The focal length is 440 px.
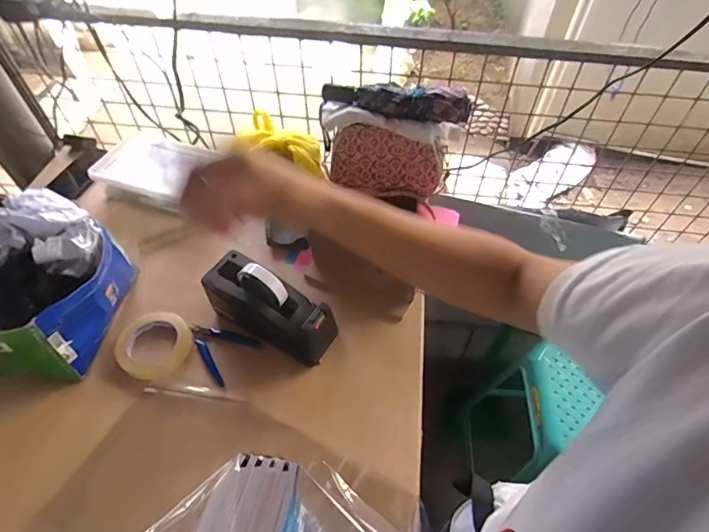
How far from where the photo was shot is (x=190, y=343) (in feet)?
2.285

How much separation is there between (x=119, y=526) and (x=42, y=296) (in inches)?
13.18

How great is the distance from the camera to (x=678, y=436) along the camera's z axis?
18.4 cm

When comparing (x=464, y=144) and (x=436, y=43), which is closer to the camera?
(x=436, y=43)

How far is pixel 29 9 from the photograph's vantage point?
0.785m

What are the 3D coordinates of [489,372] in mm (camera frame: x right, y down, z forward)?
(471, 370, 1514)

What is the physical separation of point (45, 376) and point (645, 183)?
3.998 ft

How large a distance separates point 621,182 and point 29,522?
1237 mm

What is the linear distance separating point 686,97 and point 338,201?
82.7 cm

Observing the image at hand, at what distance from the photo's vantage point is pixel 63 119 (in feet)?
3.499

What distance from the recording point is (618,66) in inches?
30.23

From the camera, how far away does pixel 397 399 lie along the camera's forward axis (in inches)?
26.11

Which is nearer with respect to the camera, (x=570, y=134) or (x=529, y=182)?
(x=570, y=134)

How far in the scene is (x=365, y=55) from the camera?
822mm

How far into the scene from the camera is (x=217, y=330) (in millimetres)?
721

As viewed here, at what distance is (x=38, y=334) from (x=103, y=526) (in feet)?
0.867

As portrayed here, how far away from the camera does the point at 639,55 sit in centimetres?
76.8

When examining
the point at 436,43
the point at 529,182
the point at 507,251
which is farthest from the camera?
the point at 529,182

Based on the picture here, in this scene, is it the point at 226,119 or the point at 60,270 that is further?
the point at 226,119

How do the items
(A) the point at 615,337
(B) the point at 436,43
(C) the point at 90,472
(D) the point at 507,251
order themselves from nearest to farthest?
(A) the point at 615,337 → (D) the point at 507,251 → (C) the point at 90,472 → (B) the point at 436,43

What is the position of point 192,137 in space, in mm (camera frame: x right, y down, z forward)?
(-375, -299, 1017)

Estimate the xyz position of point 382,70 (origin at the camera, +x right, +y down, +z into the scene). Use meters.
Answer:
(0.054, -0.376, 0.840)

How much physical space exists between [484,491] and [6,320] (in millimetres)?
677
